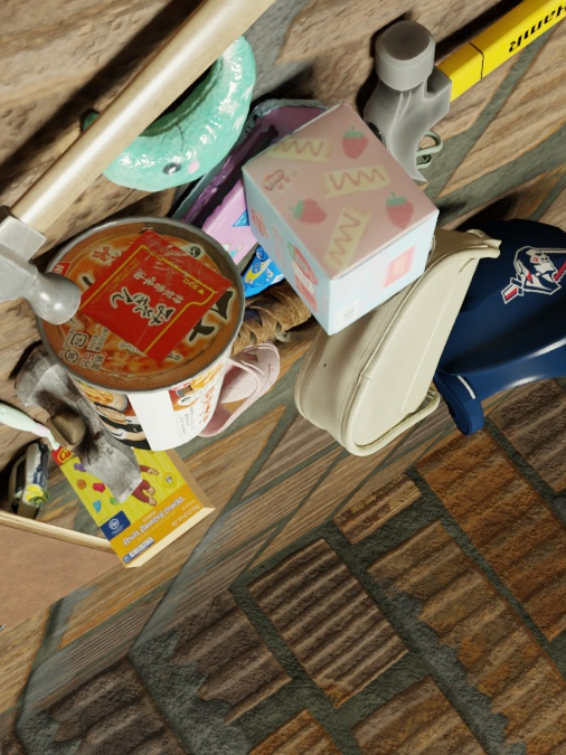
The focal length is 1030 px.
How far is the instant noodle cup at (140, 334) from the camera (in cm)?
65.4
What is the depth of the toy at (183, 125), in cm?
56.3
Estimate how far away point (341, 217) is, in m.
0.595
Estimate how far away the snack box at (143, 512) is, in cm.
93.4
